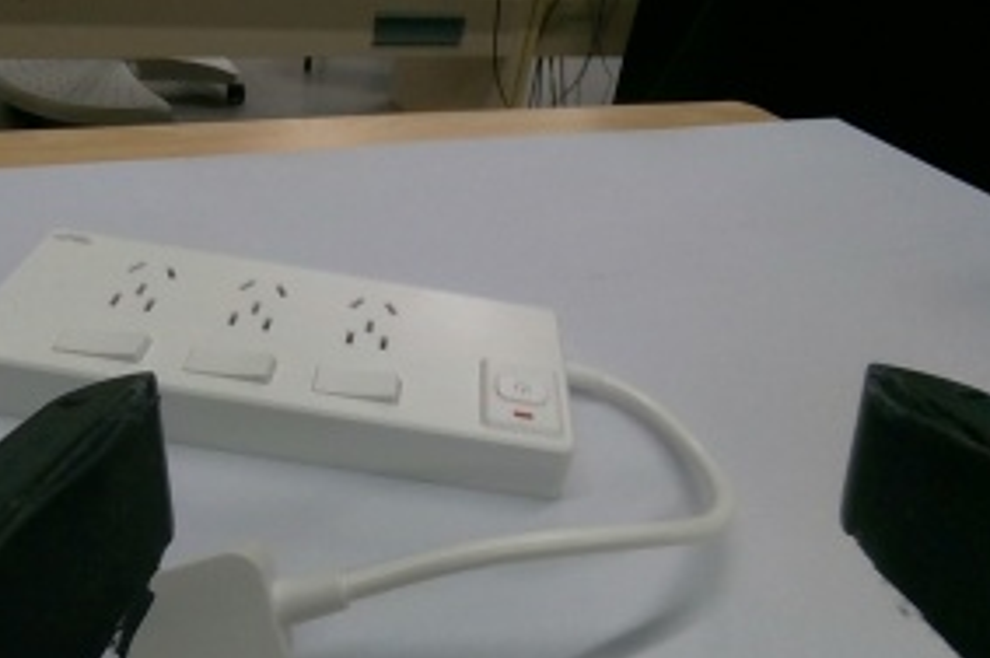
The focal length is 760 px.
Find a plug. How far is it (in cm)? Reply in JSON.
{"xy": [211, 642], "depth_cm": 18.1}
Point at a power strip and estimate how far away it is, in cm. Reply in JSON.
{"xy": [320, 365], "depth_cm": 27.0}
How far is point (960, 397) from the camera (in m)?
0.081
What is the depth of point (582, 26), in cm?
169.3
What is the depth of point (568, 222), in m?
0.446
